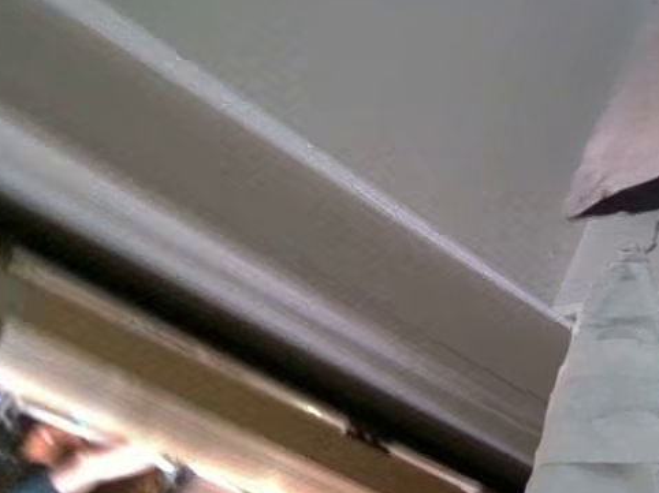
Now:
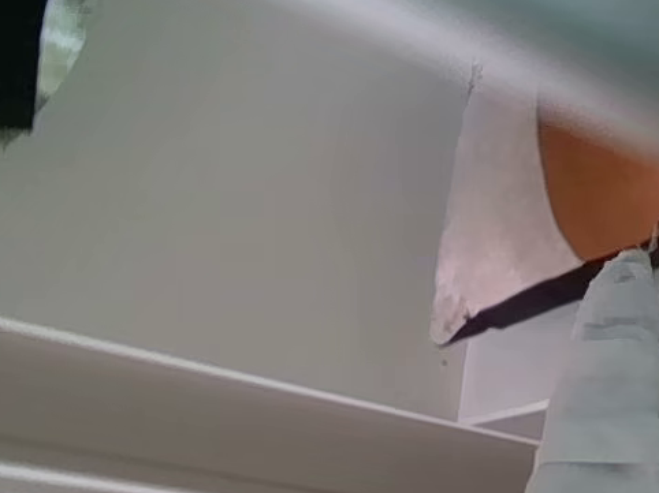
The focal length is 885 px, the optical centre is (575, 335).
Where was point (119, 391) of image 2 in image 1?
[263, 173]
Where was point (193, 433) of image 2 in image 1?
[316, 236]
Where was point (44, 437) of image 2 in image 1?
[187, 191]
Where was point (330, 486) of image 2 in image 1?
[420, 330]
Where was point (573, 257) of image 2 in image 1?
out of view
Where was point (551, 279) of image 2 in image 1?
out of view
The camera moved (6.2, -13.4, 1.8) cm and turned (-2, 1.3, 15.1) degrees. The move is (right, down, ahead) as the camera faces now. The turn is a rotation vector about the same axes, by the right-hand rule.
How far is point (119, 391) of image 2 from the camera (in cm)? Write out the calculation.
In image 1: (263, 173)
Lens distortion: small
Corrected for the turn = (263, 173) rotated by (2, -1.3, -15.1) degrees = (203, 231)
Shift in y = 231 - 391 = -160 px
Pixels from centre = 231 - 335 = -104 px
Depth = (focal length · move down - pixels from centre · move ahead) / shift = (885 · (-13.4) - (-104) · 1.8) / (-160) = (-11859 - (-187.2)) / (-160) = -11671.8 / (-160) = 72.9 cm
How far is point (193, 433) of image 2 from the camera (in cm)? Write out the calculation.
In image 1: (316, 236)
Lens distortion: small
Corrected for the turn = (316, 236) rotated by (2, -1.3, -15.1) degrees = (272, 279)
Shift in y = 279 - 433 = -154 px
Pixels from centre = 279 - 335 = -56 px
Depth = (focal length · move down - pixels from centre · move ahead) / shift = (885 · (-13.4) - (-56) · 1.8) / (-154) = (-11859 - (-100.8)) / (-154) = -11758.2 / (-154) = 76.4 cm
